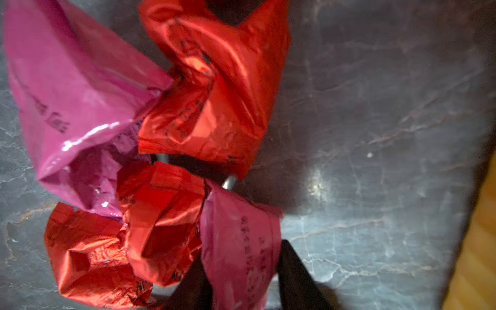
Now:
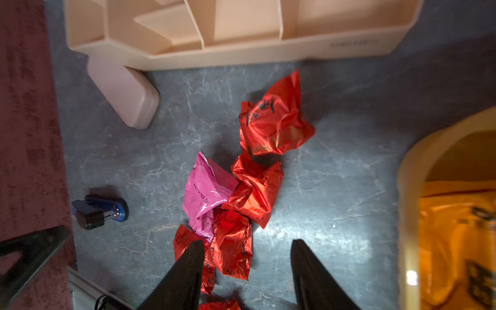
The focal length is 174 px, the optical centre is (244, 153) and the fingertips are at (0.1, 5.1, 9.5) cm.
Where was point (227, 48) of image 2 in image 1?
out of view
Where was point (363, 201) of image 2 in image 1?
[435, 97]
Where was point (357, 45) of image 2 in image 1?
out of view
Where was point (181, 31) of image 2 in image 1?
out of view
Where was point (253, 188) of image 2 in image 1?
[216, 80]
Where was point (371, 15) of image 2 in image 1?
out of view
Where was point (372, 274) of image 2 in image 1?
[418, 221]
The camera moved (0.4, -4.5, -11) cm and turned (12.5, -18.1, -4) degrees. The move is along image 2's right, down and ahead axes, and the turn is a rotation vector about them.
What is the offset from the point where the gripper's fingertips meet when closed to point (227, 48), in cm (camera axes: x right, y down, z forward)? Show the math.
Match in image 1: out of view, so can't triangulate
Depth by eye: about 16.3 cm
Right of the camera: about -1.6 cm
Down from the camera: about -9.2 cm
Offset = (right, down, depth) - fingertips = (-1.6, -9.2, 16.3) - (0.1, 5.1, 9.5) = (-1.7, -14.3, 6.8) cm
Between the fingers? no
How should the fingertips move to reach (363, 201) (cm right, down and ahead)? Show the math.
Match in image 1: (435, 97)
Lens distortion: small
Corrected for the turn = (435, 97) rotated by (-12.5, 18.1, 4) degrees = (614, 139)
Disparity in x = 614 - 363 = 251 px
Pixels from centre = 614 - 244 = 370 px
Depth = (focal length * move right - pixels from centre * move ahead) / disparity = (174 * 0.4 - 370 * (-11)) / 251 = (69.6 - (-4070)) / 251 = 4139.6 / 251 = 16.5 cm
Right of the camera: about 11.2 cm
Down from the camera: about 4.2 cm
Offset = (right, down, depth) - fingertips = (11.2, 4.2, 16.5) - (0.1, 5.1, 9.5) = (11.1, -0.9, 7.0) cm
Between the fingers? no
